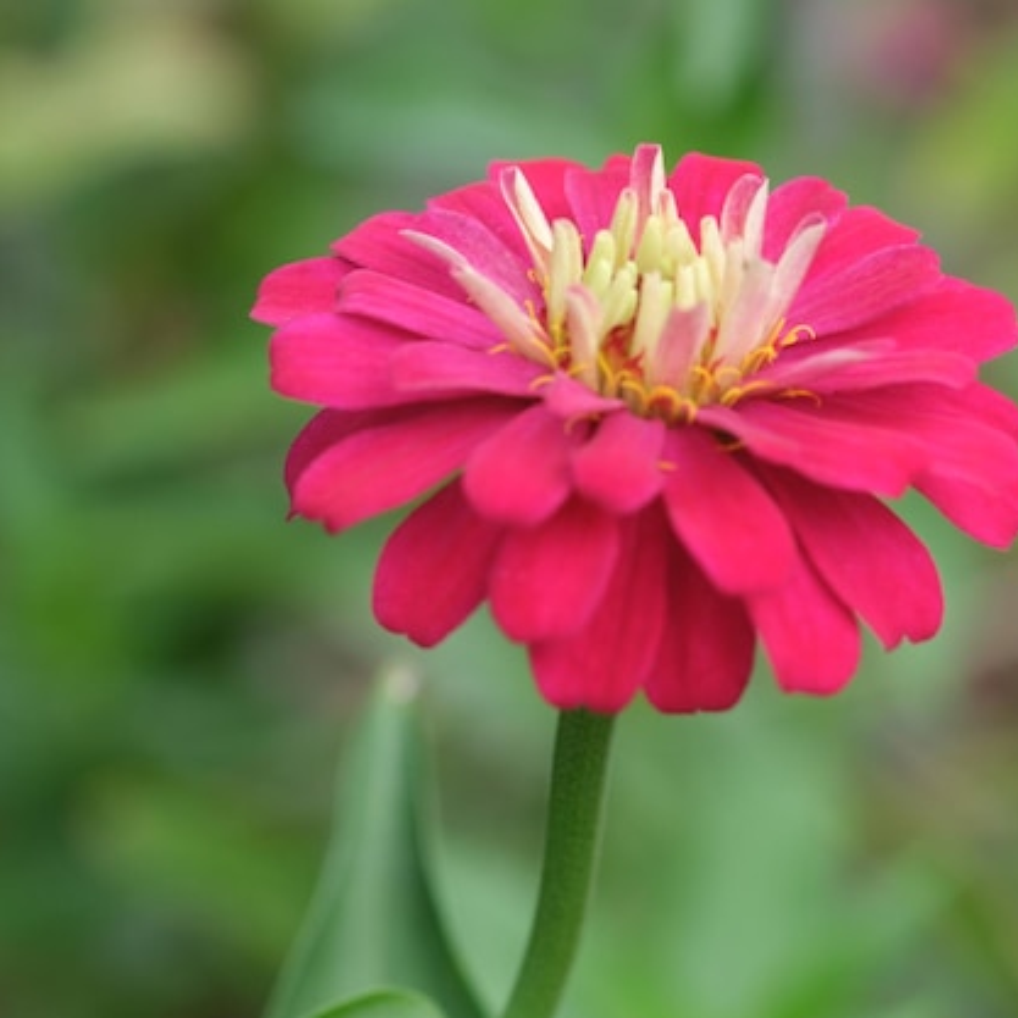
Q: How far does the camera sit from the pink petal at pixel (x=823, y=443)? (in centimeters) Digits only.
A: 25.7
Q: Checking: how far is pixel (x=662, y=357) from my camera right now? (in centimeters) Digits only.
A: 26.6
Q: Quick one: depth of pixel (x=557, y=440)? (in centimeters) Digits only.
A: 25.4
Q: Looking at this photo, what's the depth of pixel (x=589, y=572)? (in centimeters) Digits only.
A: 24.5
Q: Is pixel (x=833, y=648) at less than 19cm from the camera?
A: Nope
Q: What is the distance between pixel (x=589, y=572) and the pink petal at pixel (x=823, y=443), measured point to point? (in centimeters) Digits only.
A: 2.4
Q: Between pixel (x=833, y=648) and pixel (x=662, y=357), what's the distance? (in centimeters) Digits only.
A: 3.2
